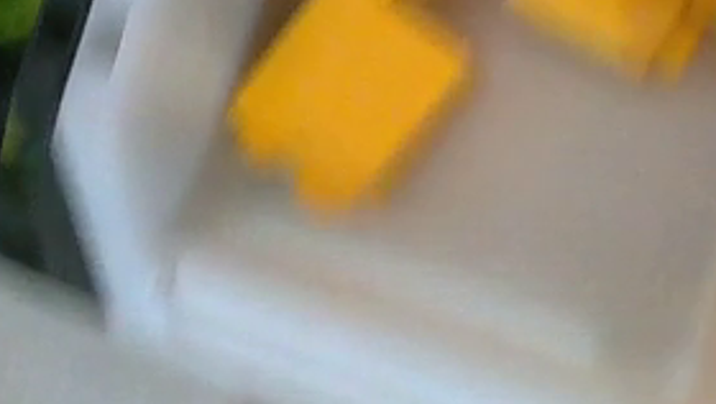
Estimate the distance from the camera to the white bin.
207 mm.
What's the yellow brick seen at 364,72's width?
35 mm.
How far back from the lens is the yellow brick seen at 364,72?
196 mm.
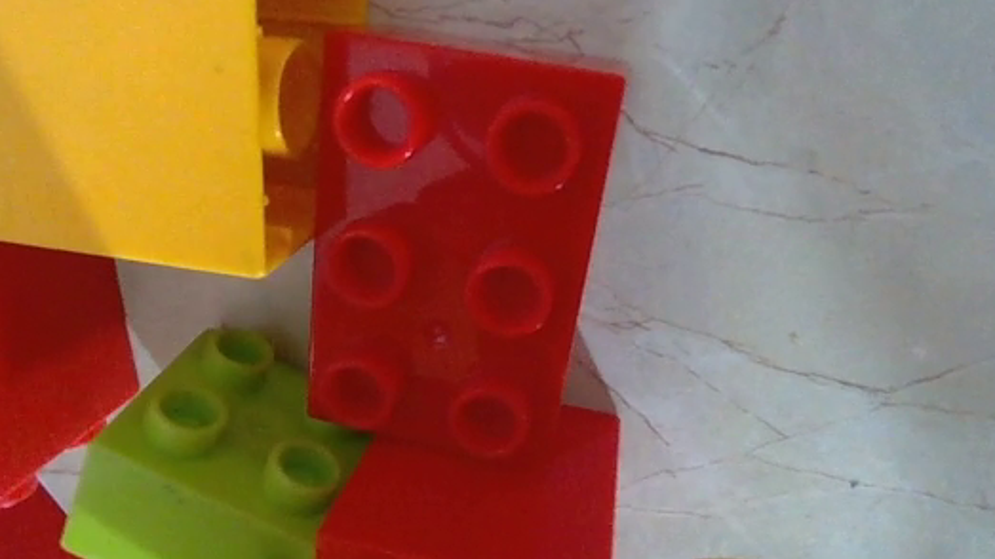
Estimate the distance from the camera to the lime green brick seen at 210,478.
92 mm.
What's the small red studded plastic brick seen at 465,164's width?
30 mm.
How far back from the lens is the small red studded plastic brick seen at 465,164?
79 mm.
